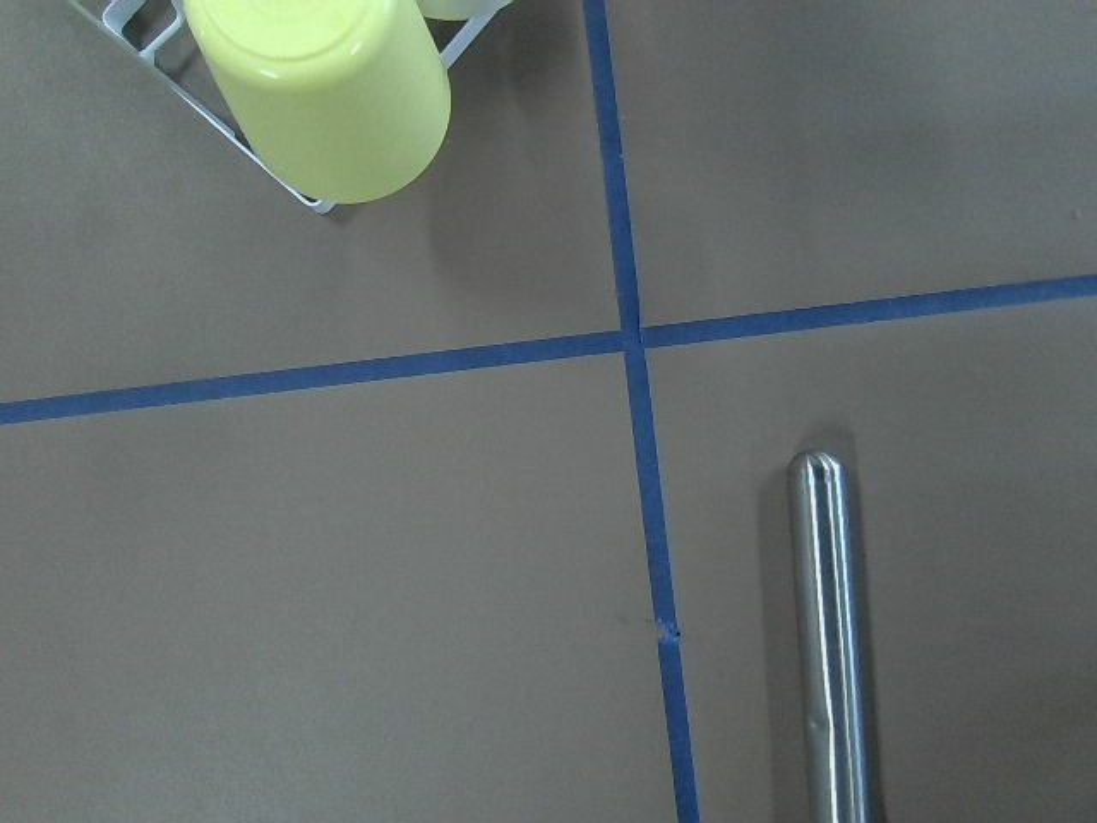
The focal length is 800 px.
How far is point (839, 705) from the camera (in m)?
0.349
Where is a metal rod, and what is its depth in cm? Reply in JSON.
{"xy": [828, 652], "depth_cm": 35.1}
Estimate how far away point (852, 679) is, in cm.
35.0
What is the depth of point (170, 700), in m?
0.372
